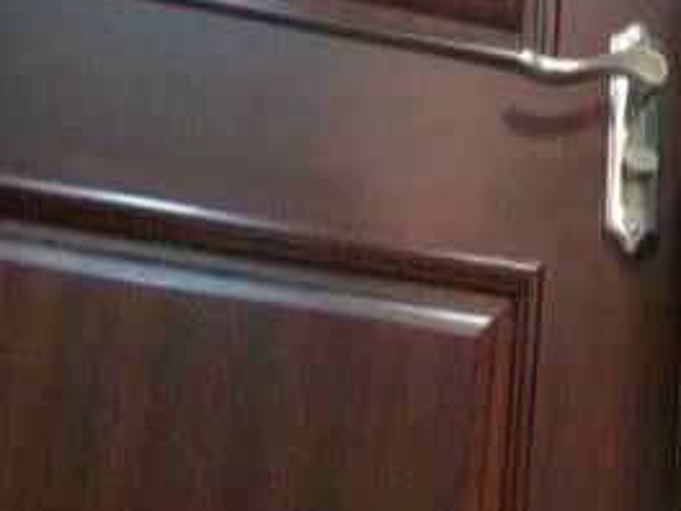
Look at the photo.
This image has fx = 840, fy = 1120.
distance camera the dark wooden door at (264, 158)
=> 26.4 in
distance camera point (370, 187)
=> 26.2 in
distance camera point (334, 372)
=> 25.3 in
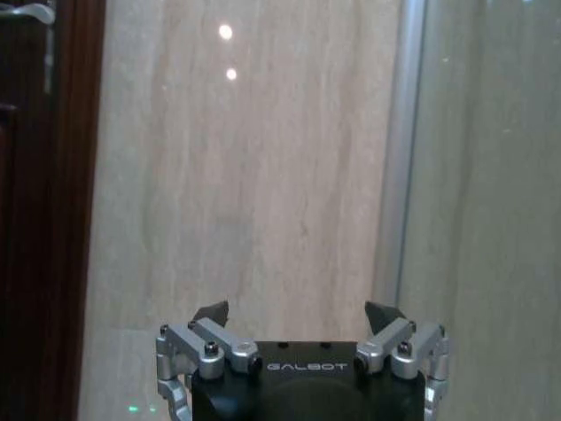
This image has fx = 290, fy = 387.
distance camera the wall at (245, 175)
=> 20.1 in
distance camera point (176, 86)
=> 19.4 in
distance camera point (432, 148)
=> 20.9 in
